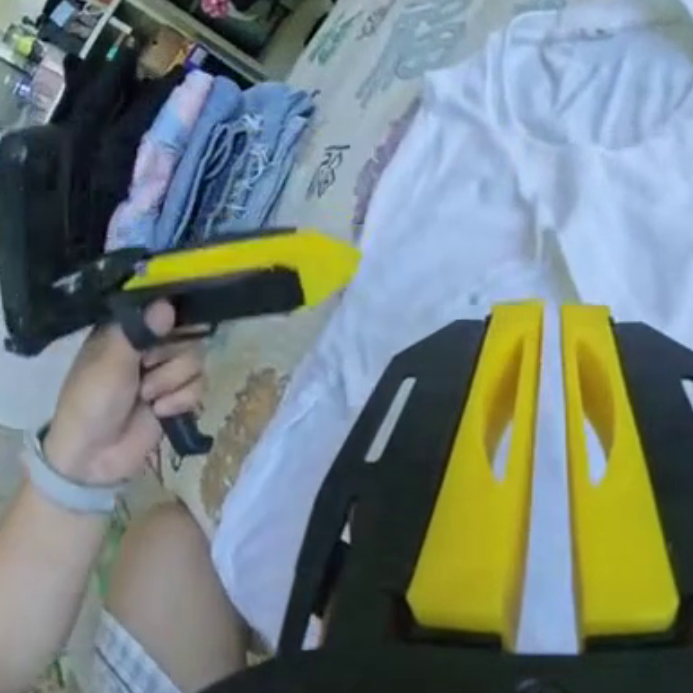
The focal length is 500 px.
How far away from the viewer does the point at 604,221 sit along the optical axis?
0.747ft

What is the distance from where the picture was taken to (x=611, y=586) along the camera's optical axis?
0.055 m

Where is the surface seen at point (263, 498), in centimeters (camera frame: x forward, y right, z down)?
(41.7, -7.3, 12.2)

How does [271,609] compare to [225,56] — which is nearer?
[271,609]

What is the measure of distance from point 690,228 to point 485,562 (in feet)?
0.661

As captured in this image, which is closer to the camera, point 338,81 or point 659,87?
point 659,87

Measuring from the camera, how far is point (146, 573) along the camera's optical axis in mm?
489

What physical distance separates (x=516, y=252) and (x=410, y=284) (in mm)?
87

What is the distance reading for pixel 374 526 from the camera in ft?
0.243

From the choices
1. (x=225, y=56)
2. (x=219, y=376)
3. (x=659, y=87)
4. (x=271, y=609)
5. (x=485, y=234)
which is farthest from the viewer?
(x=225, y=56)

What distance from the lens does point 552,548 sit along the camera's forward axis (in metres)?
0.206

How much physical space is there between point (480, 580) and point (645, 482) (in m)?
0.029

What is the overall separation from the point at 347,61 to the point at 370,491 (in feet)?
2.034

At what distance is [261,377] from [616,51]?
397mm

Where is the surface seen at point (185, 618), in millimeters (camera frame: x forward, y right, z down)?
(450, -169, 249)

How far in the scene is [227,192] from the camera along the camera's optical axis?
541 mm

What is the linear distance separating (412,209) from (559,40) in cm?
16.4

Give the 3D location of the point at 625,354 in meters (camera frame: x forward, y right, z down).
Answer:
(0.087, 0.053, 0.002)

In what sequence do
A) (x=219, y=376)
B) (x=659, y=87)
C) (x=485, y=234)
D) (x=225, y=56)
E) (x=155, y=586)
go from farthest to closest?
(x=225, y=56), (x=219, y=376), (x=155, y=586), (x=485, y=234), (x=659, y=87)

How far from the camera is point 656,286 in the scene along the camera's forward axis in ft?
0.644

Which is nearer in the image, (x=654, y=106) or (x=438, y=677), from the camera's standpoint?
(x=438, y=677)

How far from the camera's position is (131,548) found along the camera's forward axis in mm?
522

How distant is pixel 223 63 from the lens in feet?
6.551
